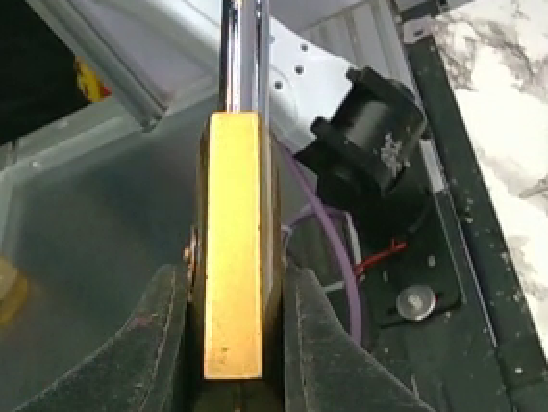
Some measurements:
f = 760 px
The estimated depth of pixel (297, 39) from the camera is 523 millimetres.
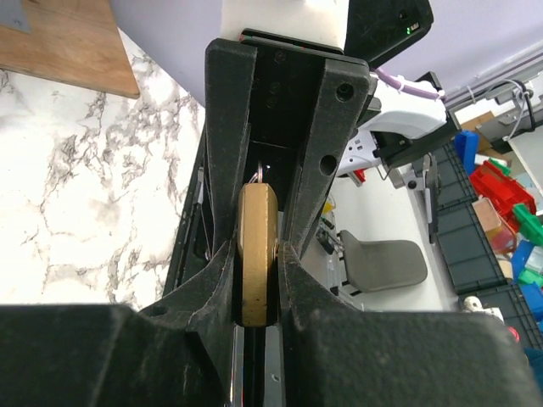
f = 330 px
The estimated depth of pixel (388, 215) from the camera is 2749 millimetres.
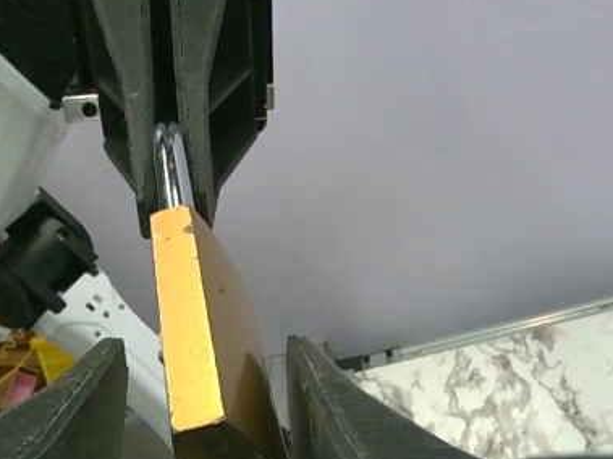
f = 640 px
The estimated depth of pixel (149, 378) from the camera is 505 millimetres.
